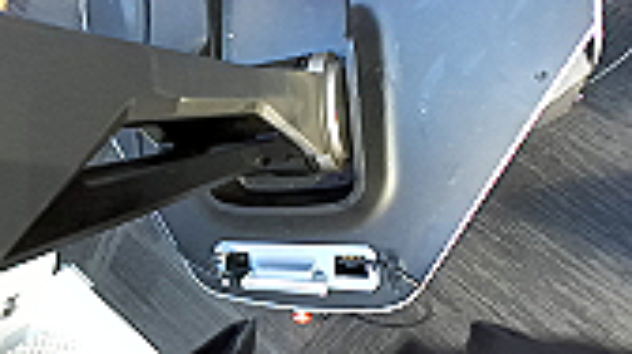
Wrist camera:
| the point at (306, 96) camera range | 293 mm. |
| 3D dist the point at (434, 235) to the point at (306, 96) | 212 mm. |
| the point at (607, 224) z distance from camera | 536 mm. |
